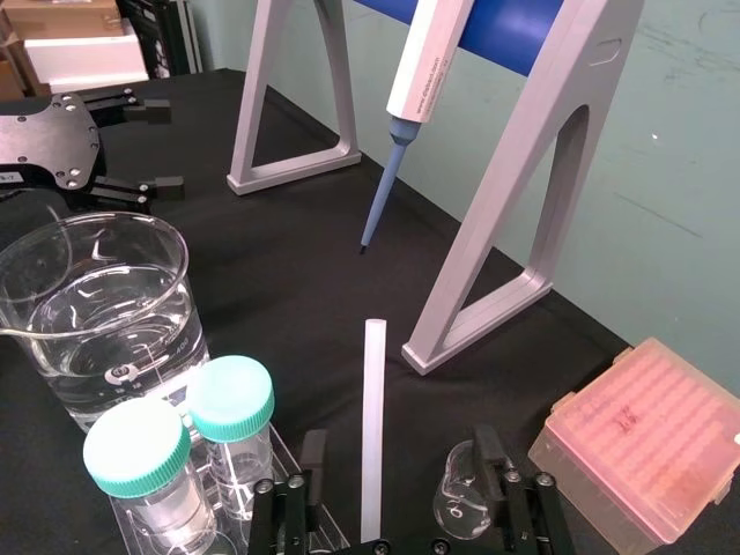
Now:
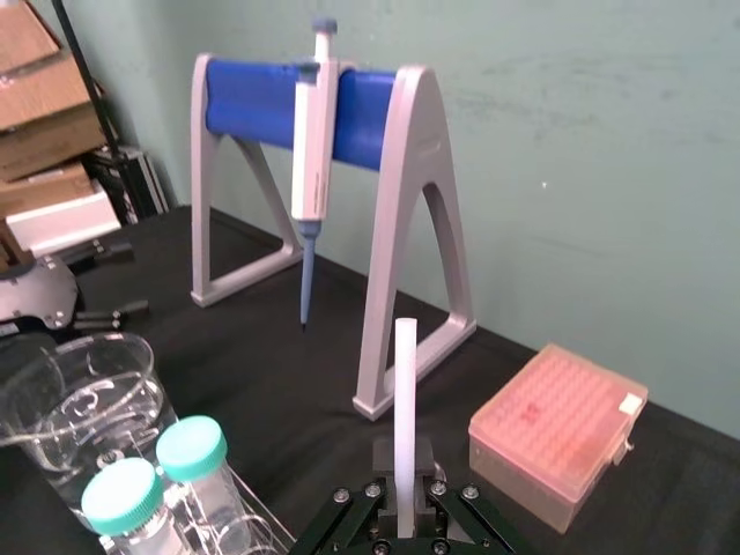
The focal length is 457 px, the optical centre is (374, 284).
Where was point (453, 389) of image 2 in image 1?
[517, 357]
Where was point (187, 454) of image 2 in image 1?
[227, 411]
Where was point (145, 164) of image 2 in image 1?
[183, 11]
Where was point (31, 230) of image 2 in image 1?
[50, 61]
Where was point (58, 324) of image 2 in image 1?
[71, 184]
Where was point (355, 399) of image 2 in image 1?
[405, 346]
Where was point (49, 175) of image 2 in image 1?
[76, 1]
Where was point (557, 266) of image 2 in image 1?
[634, 234]
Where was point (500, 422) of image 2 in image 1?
[586, 422]
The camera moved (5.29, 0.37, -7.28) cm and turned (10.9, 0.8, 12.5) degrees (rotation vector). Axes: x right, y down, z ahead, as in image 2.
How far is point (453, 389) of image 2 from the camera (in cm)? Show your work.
In image 1: (517, 357)
Lens distortion: small
Corrected for the turn = (517, 357) rotated by (-10.9, -0.8, -12.5) degrees = (539, 415)
Disparity in x = 539 - 453 = 86 px
Pixels from centre = 539 - 374 = 165 px
Depth = (focal length * move right - pixels from centre * move ahead) / disparity = (457 * 5.29 - 165 * (-7.28)) / 86 = (2417.53 - (-1201.2)) / 86 = 3618.73 / 86 = 42.1 cm
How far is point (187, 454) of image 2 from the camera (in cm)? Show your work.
In image 1: (227, 411)
Lens distortion: small
Corrected for the turn = (227, 411) rotated by (-10.9, -0.8, -12.5) degrees = (251, 545)
Disparity in y = 545 - 454 = 91 px
Pixels from centre = 545 - 284 = 261 px
Depth = (focal length * move down - pixels from centre * move ahead) / disparity = (457 * 0.37 - 261 * (-7.28)) / 91 = (169.09 - (-1900.08)) / 91 = 2069.17 / 91 = 22.7 cm
